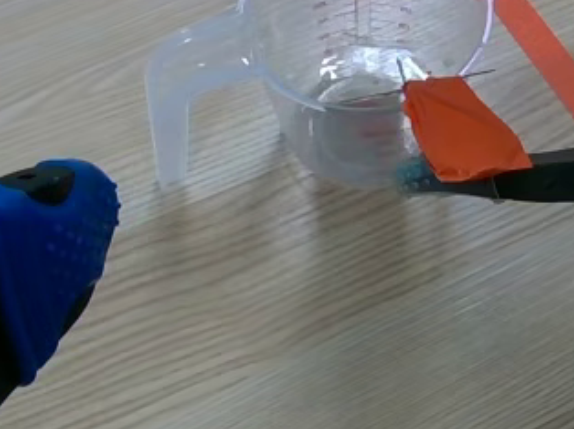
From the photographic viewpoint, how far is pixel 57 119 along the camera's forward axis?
1.133ft

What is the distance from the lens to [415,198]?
1.046 ft

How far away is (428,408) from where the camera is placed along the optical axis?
0.285 m

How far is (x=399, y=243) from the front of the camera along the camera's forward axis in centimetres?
31.2

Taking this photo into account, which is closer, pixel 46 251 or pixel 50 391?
pixel 46 251

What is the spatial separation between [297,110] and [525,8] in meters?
0.175

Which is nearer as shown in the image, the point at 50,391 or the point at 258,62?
the point at 258,62

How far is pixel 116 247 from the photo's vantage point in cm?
31.9

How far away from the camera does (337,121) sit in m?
0.246

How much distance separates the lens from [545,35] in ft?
1.147

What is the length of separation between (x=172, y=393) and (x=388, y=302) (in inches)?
3.70

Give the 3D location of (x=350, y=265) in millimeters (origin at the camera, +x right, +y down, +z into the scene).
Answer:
(27, 21, 310)

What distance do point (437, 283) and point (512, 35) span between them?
138mm

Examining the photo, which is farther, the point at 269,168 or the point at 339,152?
the point at 269,168

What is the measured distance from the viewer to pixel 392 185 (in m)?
0.317

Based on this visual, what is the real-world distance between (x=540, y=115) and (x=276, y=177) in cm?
12.8

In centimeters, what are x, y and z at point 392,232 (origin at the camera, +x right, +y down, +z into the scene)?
(4.6, 0.8, 31.4)
